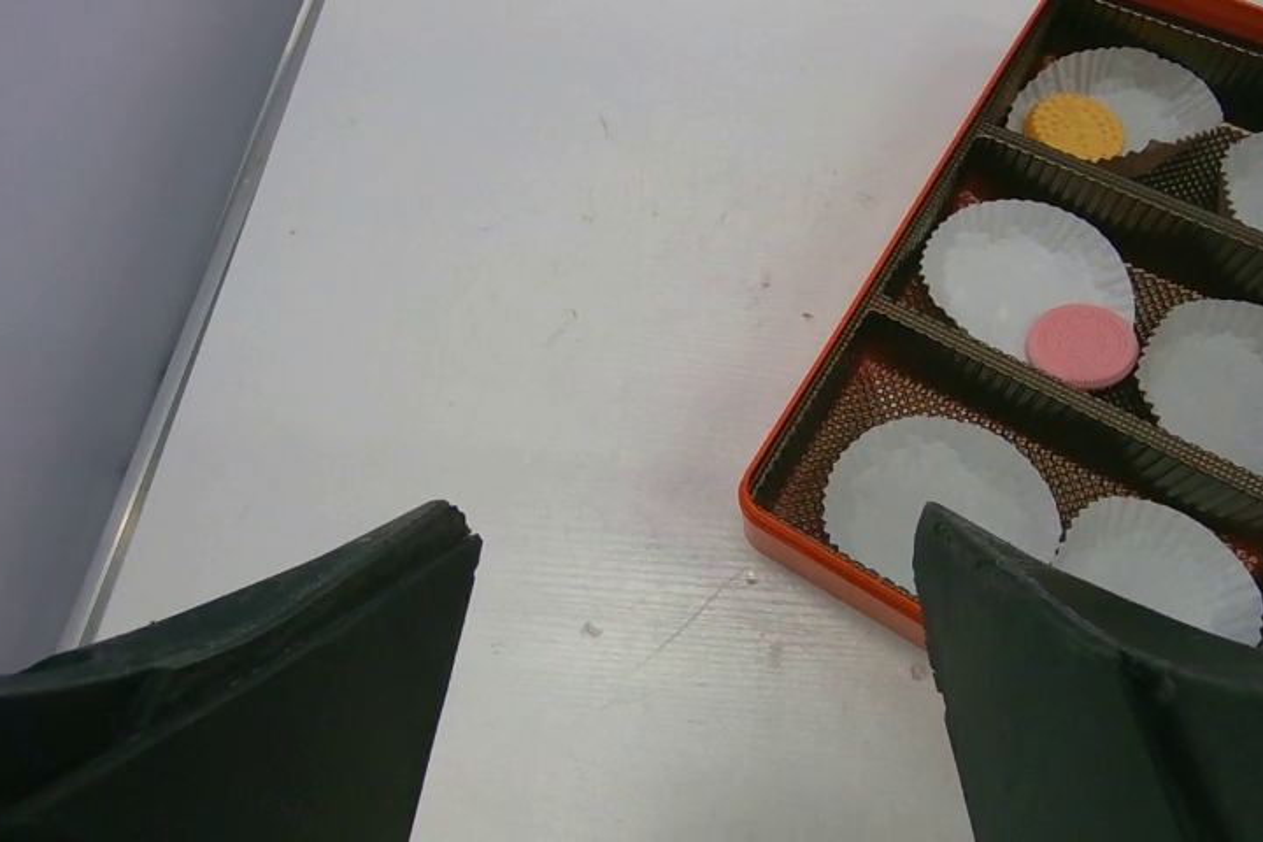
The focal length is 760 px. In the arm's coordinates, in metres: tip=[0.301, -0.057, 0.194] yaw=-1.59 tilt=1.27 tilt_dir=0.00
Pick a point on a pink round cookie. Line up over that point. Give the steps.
Pink round cookie: pixel (1079, 341)
Where the gripper would land: (728, 635)
Offset right in the image ≈ 0.156 m
Offset up in the image ≈ 0.124 m
Image right, in the arm's axes = (cos(yaw), sin(yaw)) = (cos(-1.59), sin(-1.59)) = (-0.019, -1.000)
Image up, in the arm's axes = (-sin(yaw), cos(yaw)) = (1.000, -0.019)
Move = offset right · image right + offset up · image up = 0.156 · (-0.019, -1.000) + 0.124 · (1.000, -0.019) = (0.121, -0.158) m
Target = tip + move = (0.301, -0.057) + (0.121, -0.158) = (0.422, -0.215) m
Distance to move = √(0.121² + (-0.158)²) = 0.199 m
Lined up before moving (within 0.02 m)? 0.199 ≥ 0.02, so no
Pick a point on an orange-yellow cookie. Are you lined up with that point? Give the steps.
Orange-yellow cookie: pixel (1074, 123)
Where the gripper would land: (728, 635)
Offset right in the image ≈ 0.171 m
Offset up in the image ≈ 0.242 m
Image right, in the arm's axes = (cos(yaw), sin(yaw)) = (cos(-1.59), sin(-1.59)) = (-0.019, -1.000)
Image up, in the arm's axes = (-sin(yaw), cos(yaw)) = (1.000, -0.019)
Move = offset right · image right + offset up · image up = 0.171 · (-0.019, -1.000) + 0.242 · (1.000, -0.019) = (0.239, -0.176) m
Target = tip + move = (0.301, -0.057) + (0.239, -0.176) = (0.540, -0.233) m
Distance to move = √(0.239² + (-0.176)²) = 0.297 m
Lined up (within 0.02 m)? 0.297 ≥ 0.02, so no
